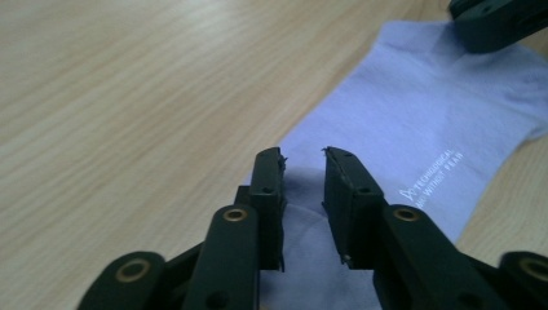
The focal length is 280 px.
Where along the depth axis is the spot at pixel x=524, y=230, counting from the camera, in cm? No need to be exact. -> 12 cm
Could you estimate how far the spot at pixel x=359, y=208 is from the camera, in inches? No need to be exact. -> 3 in
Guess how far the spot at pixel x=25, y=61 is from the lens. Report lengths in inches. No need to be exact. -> 6 in
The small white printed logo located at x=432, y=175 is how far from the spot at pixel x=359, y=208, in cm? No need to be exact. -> 8 cm
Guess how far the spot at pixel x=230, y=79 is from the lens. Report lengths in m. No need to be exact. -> 0.16 m
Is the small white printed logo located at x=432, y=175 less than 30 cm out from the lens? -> yes
